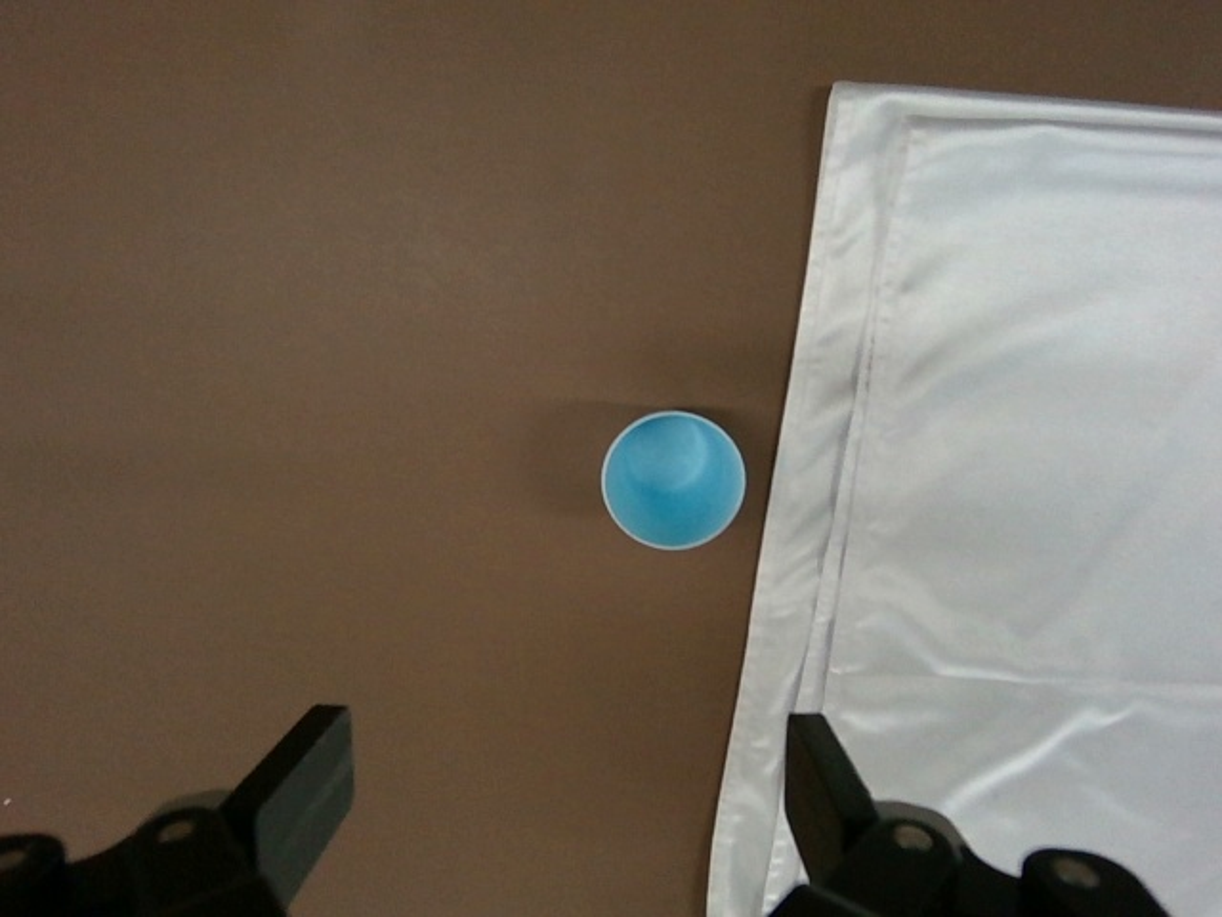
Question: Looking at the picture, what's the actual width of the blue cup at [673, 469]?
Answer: 8.4 centimetres

